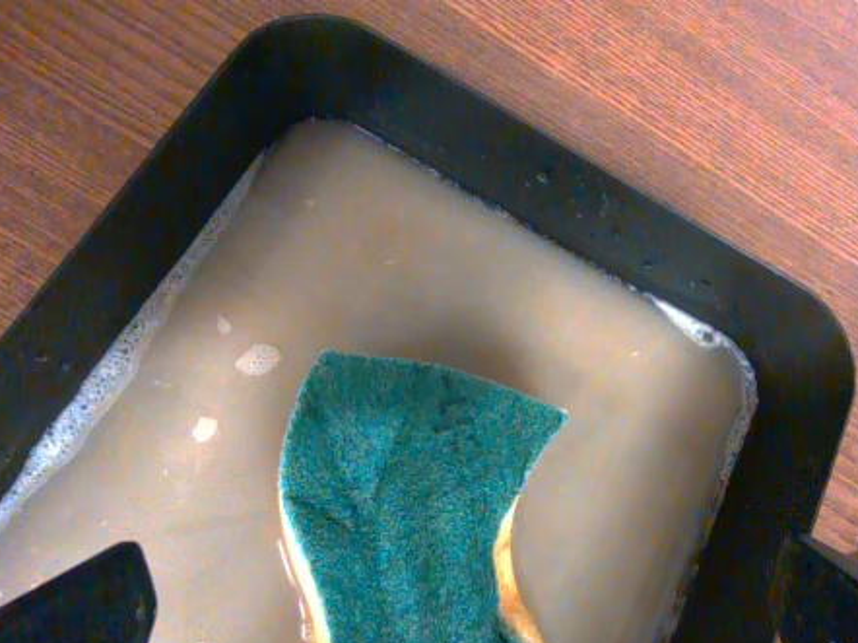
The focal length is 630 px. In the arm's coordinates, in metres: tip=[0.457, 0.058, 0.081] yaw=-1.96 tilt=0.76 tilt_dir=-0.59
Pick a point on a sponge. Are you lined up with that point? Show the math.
Sponge: at (416, 439)
Spot straight below the gripper: (417, 559)
Offset right in the image ≈ -0.001 m
Offset up in the image ≈ 0.029 m
Image right, in the arm's axes = (cos(yaw), sin(yaw)) = (cos(-1.96), sin(-1.96)) = (-0.379, -0.925)
Image up, in the arm's axes = (-sin(yaw), cos(yaw)) = (0.925, -0.379)
Move = offset right × image right + offset up × image up = -0.001 × (-0.379, -0.925) + 0.029 × (0.925, -0.379) = (0.027, -0.010) m
Goal = tip + move = (0.457, 0.058) + (0.027, -0.010) = (0.484, 0.048) m
Distance to move = √(0.027² + (-0.010)²) = 0.029 m
Lined up (within 0.02 m)? 0.029 ≥ 0.02, so no
